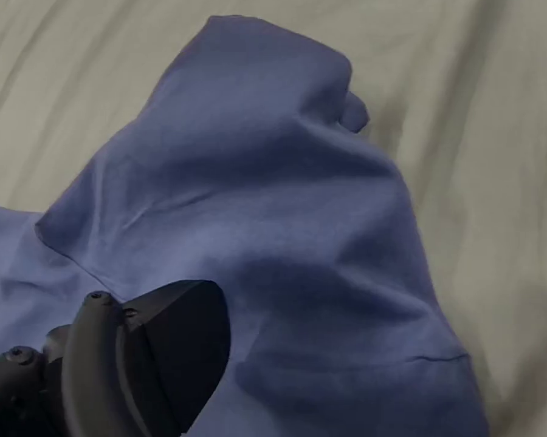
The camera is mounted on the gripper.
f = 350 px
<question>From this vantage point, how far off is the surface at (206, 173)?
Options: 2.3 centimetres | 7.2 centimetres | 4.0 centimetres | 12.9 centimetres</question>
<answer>12.9 centimetres</answer>
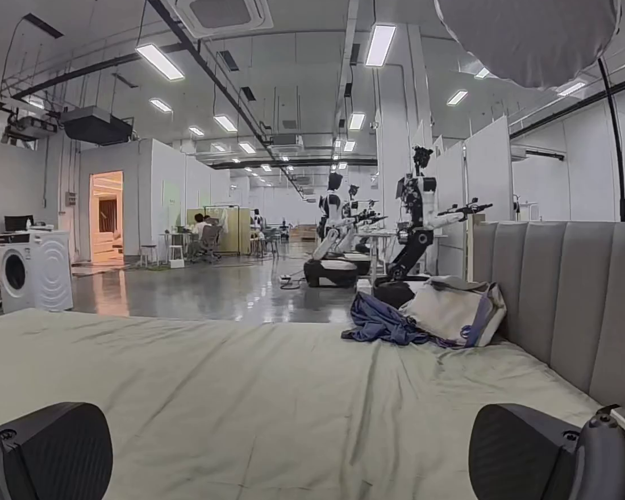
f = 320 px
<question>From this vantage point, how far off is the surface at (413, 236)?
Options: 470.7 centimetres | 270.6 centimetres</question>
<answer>270.6 centimetres</answer>
